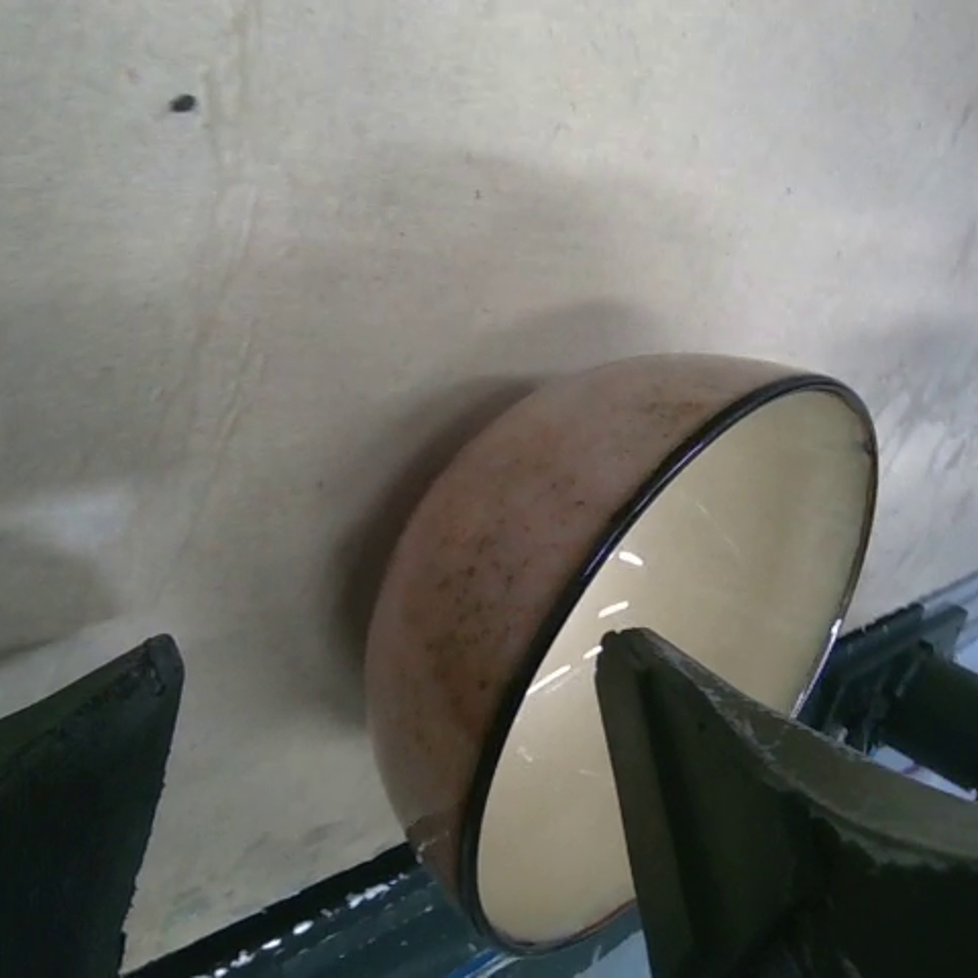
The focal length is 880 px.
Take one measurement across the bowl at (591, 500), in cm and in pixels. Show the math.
True span ≈ 10.8 cm
Edges: (407, 836), (806, 373)
Apparent span = √((806 - 407)² + (836 - 373)²) = 611 px
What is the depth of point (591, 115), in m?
0.185
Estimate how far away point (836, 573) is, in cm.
21.1
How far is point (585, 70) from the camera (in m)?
0.178
